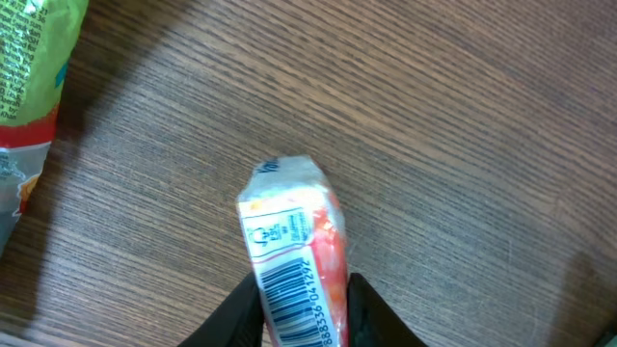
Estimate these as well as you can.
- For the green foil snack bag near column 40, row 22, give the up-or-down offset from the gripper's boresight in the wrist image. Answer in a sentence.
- In the gripper's frame, the green foil snack bag near column 40, row 22 sits relative to its pointing line, up or down, at 7.3 cm up.
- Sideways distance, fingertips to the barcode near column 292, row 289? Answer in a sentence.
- For the fingers to line up with the barcode near column 292, row 289, the hand should shift 0.3 cm to the left.
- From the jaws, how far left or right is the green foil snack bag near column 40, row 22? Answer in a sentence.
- Lining my fingers up with the green foil snack bag near column 40, row 22 takes a sideways move of 7.7 cm to the left.
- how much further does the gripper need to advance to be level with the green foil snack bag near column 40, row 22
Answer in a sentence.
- Along the tool axis, the green foil snack bag near column 40, row 22 sits beyond the tool tip by 2.8 cm.
